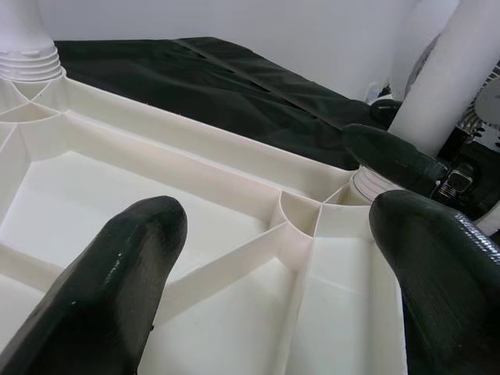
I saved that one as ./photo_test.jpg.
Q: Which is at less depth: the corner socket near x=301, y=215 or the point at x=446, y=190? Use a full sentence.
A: Of the corner socket near x=301, y=215 and the point at x=446, y=190, the shallower in depth is the point at x=446, y=190.
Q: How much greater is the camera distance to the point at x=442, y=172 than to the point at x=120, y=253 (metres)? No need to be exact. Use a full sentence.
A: The point at x=442, y=172 is more remote from the camera than the point at x=120, y=253 by 0.11 meters.
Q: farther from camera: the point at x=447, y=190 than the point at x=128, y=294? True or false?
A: true
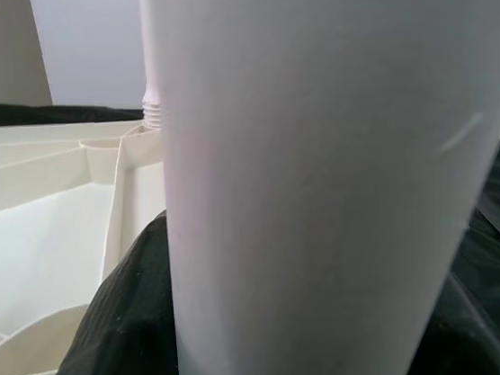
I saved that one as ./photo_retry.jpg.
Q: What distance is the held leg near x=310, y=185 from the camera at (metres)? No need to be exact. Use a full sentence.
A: The range from the camera to the held leg near x=310, y=185 is 0.05 meters.
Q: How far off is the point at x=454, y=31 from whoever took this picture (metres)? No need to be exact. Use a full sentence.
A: Measured from the camera, the point at x=454, y=31 is 0.04 meters away.
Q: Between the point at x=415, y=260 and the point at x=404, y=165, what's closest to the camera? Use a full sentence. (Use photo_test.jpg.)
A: The point at x=415, y=260 and the point at x=404, y=165 differ in depth, and the closer of them is the point at x=415, y=260.
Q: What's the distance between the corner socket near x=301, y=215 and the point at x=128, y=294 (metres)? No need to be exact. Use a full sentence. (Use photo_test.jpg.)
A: The 3D distance between the corner socket near x=301, y=215 and the point at x=128, y=294 comes to 0.18 meters.
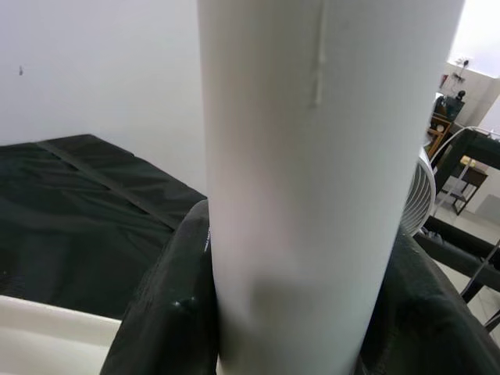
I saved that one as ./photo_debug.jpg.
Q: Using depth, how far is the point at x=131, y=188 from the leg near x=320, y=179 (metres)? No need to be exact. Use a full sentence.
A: The leg near x=320, y=179 lies at a distance from the point at x=131, y=188 of about 0.54 meters.
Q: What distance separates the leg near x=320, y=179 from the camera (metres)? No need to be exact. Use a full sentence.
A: The distance between the lens and the leg near x=320, y=179 is 0.05 meters.
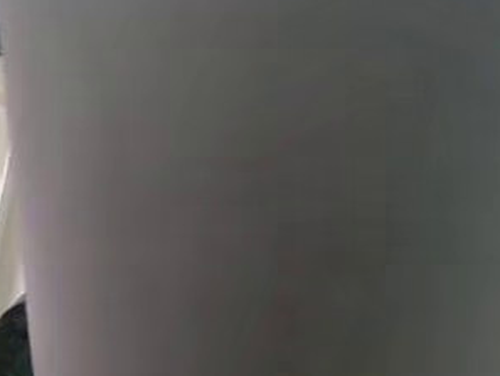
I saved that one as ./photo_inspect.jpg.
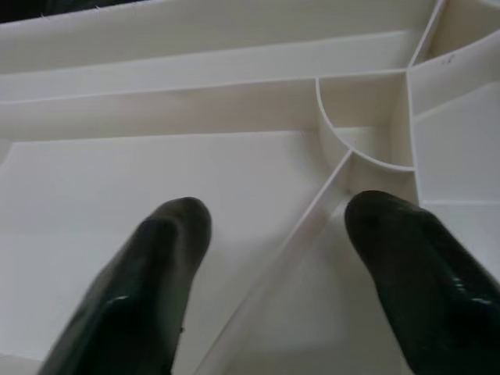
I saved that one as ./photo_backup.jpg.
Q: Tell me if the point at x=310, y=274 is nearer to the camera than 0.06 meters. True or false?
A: false
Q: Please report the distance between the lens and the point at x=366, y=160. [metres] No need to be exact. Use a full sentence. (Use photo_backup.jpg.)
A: The estimated depth of the point at x=366, y=160 from the camera is 0.10 meters.
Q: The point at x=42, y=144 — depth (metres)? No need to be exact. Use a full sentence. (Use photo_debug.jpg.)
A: Relative to the camera, the point at x=42, y=144 sits at a depth of 0.51 meters.
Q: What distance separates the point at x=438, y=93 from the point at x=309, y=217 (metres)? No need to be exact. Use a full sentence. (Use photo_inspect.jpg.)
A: The 3D distance between the point at x=438, y=93 and the point at x=309, y=217 comes to 0.01 meters.
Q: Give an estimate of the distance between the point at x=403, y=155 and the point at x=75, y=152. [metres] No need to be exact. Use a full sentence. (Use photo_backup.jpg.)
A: The estimated distance from the point at x=75, y=152 to the point at x=403, y=155 is 0.16 meters.
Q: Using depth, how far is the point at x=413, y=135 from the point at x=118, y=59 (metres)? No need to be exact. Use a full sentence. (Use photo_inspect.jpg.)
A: The segment joining the point at x=413, y=135 and the point at x=118, y=59 has a length of 0.02 meters.
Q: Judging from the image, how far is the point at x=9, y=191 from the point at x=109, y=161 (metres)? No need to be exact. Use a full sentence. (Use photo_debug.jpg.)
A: A string stretched from the point at x=9, y=191 to the point at x=109, y=161 would measure 0.16 meters.
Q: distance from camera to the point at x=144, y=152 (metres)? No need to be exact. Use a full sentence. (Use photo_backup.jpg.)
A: Looking through the camera, the point at x=144, y=152 is about 0.16 meters away.
